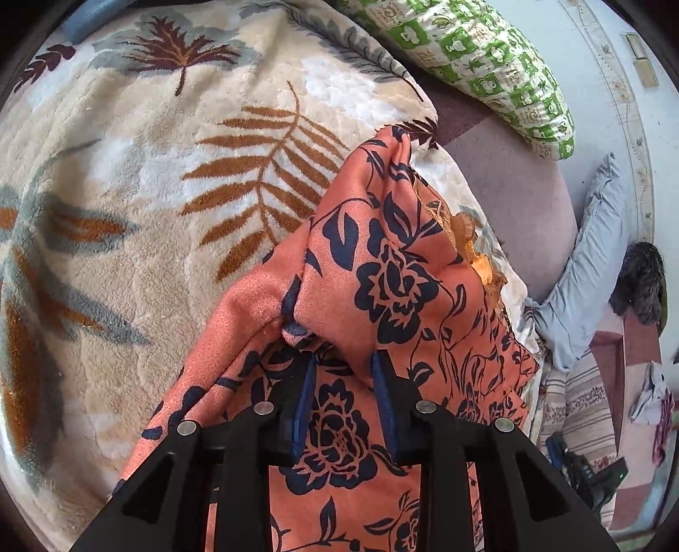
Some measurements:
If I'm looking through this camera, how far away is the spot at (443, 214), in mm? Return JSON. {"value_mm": 259}
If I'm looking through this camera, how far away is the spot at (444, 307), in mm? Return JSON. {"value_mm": 167}
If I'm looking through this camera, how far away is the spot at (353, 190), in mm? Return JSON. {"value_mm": 130}
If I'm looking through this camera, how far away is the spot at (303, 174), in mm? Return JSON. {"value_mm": 162}
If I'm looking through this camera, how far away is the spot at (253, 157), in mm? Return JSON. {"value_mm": 139}
